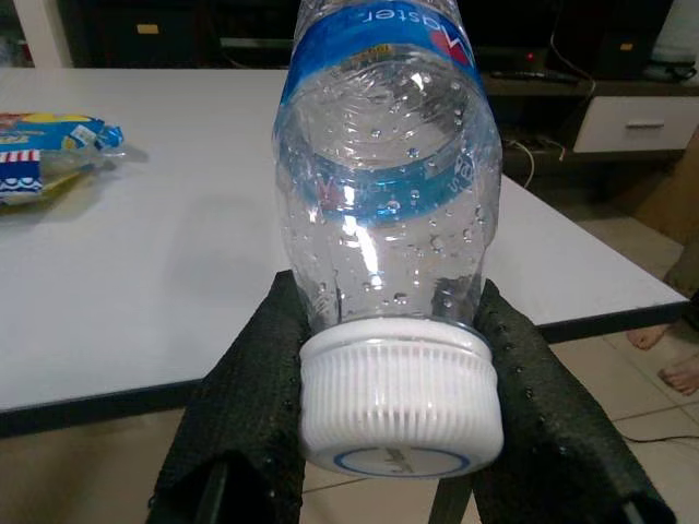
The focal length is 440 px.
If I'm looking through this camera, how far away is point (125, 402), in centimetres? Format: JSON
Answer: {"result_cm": 18.0}
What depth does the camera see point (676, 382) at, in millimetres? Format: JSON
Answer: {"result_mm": 1127}
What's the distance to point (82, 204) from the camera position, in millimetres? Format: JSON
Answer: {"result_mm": 307}
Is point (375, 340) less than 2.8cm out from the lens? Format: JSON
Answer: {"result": false}
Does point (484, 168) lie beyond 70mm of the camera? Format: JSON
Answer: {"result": true}
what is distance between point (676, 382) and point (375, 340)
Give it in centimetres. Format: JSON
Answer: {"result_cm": 139.0}
